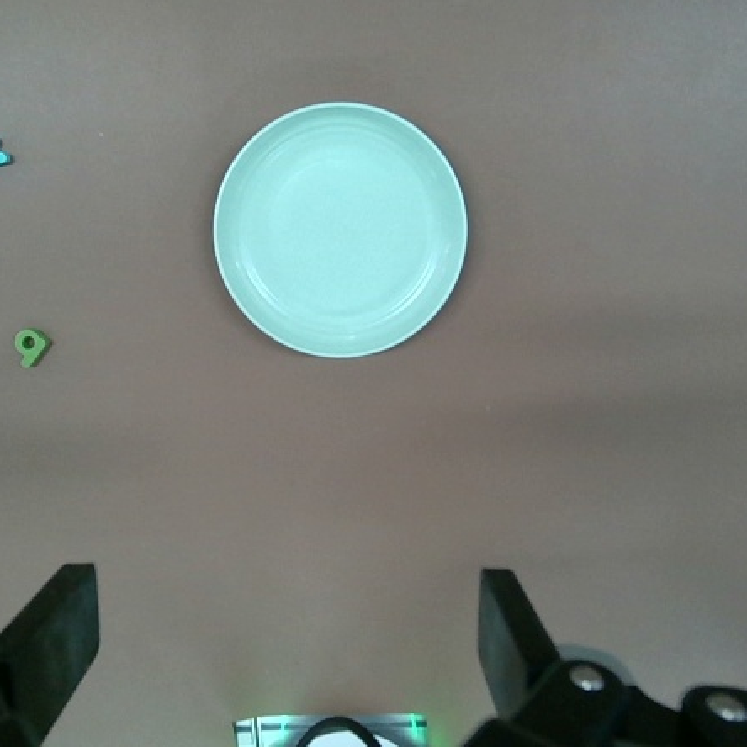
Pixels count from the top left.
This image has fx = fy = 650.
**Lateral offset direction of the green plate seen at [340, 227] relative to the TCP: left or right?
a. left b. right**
b. right

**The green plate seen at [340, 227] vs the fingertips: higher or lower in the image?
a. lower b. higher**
b. higher

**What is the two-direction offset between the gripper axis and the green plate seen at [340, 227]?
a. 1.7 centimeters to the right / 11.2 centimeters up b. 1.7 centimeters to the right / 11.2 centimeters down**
a. 1.7 centimeters to the right / 11.2 centimeters up

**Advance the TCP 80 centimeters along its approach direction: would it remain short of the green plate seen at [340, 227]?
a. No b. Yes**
a. No

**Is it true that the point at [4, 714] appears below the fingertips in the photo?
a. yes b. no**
a. yes

